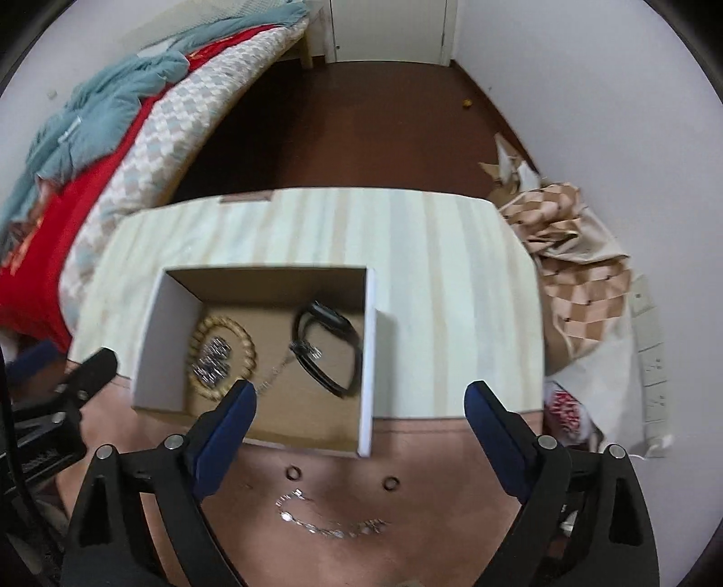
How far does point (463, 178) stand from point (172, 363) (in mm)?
1042

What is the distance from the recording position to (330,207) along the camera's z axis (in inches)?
11.39

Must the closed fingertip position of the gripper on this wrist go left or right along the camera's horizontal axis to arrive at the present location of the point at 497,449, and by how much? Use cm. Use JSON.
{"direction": "right", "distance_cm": 4.5}

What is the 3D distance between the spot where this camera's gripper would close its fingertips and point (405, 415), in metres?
0.100

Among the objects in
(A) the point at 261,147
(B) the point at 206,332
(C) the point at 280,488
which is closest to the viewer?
(C) the point at 280,488

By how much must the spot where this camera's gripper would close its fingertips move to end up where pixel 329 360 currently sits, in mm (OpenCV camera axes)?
(-27, 8, 96)

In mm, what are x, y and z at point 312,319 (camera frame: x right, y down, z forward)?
(-41, 11, 239)

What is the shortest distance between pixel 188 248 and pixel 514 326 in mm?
359

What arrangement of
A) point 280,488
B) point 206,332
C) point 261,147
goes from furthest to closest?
point 261,147 → point 206,332 → point 280,488

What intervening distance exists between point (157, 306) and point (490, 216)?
1.107 ft

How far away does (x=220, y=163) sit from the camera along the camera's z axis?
98.6cm

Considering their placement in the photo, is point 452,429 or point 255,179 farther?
point 255,179

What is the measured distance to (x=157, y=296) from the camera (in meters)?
0.180

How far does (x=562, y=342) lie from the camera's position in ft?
1.470

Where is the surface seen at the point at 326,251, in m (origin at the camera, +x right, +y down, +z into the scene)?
(-0.033, -0.054, 0.268)

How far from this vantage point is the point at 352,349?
0.744 ft

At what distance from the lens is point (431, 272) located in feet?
0.835

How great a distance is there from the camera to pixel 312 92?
1.228 metres

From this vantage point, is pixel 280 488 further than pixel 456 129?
No

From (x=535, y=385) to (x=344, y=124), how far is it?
125.1 centimetres

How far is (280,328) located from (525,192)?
63.6 cm

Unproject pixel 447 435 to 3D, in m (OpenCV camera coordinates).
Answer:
(0.070, 0.104, 0.200)

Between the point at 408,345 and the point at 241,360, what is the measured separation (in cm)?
14.5

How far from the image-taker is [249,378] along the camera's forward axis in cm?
22.0

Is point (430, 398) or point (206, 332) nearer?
point (430, 398)

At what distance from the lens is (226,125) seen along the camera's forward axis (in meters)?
1.122

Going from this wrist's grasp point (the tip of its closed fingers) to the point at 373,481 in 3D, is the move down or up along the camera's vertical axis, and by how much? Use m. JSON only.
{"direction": "down", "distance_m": 0.101}
